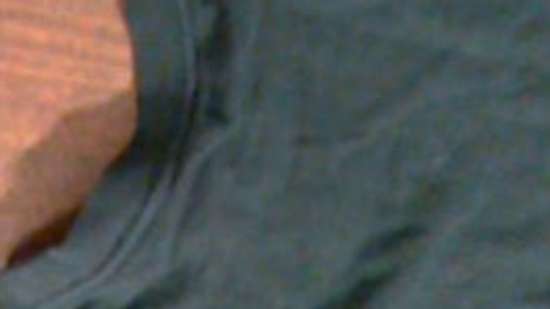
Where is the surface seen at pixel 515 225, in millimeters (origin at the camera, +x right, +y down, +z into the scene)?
(90, 28, 284)

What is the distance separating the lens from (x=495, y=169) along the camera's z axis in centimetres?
27.5

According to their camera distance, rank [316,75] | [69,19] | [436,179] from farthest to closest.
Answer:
1. [436,179]
2. [316,75]
3. [69,19]

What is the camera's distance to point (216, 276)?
10.13 inches

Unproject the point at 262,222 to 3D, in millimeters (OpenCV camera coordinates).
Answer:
(-5, 26, 256)

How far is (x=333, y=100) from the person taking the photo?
9.89 inches

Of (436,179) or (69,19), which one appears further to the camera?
(436,179)

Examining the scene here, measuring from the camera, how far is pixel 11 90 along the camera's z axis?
0.220m

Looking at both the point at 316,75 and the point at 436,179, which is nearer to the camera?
the point at 316,75

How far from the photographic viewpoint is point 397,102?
25.8cm

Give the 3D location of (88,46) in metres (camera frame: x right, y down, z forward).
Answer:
(-0.063, -0.037, 0.224)

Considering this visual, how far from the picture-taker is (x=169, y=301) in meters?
0.255

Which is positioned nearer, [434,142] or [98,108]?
[98,108]

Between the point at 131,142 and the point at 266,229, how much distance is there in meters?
0.061

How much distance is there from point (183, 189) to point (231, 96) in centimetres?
3.8

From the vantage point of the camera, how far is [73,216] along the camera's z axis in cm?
23.7

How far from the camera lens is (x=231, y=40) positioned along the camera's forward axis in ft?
0.775

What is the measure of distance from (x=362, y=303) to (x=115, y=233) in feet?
0.337

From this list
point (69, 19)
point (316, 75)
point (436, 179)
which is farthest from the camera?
point (436, 179)

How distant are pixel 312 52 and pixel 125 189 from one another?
8.1cm

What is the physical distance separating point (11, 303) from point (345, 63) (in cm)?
15.0

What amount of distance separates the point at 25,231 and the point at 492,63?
0.584ft

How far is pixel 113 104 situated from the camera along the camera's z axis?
0.758ft
